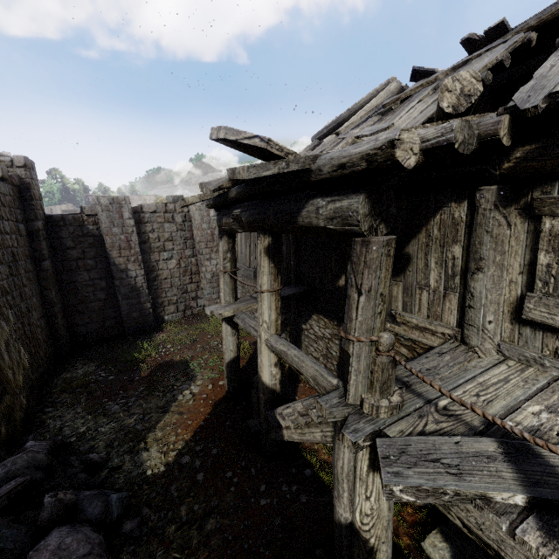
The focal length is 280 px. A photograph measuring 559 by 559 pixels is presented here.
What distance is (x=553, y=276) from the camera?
3.23 meters

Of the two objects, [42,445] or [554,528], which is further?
[42,445]

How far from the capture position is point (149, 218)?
1359 centimetres

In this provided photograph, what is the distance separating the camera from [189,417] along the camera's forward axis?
6.94 m

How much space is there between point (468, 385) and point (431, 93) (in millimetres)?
5517

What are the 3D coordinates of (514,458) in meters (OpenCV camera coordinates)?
(1.82, 1.39, 2.16)

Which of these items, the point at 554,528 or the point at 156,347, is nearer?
the point at 554,528

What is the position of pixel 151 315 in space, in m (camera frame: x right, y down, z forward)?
(-6.33, 1.79, 13.82)

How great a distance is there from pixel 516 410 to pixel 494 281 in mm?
1656

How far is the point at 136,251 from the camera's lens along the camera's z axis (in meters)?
13.0

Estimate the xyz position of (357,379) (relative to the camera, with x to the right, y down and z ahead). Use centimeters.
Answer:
(83, 106, 296)

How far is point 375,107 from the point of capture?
27.3ft

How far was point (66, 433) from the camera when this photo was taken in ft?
22.1

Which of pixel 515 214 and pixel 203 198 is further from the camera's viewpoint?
pixel 203 198

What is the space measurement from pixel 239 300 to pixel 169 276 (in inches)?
360

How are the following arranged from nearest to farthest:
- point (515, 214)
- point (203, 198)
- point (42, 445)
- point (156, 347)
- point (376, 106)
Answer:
point (515, 214), point (203, 198), point (42, 445), point (376, 106), point (156, 347)

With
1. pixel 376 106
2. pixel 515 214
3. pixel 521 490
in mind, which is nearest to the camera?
pixel 521 490

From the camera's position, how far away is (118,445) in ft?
20.5

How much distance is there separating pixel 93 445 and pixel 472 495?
7397 millimetres

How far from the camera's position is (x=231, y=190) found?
5.05 m

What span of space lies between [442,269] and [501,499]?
309 cm

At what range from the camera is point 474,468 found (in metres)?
2.13

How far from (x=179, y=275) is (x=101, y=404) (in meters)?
8.03
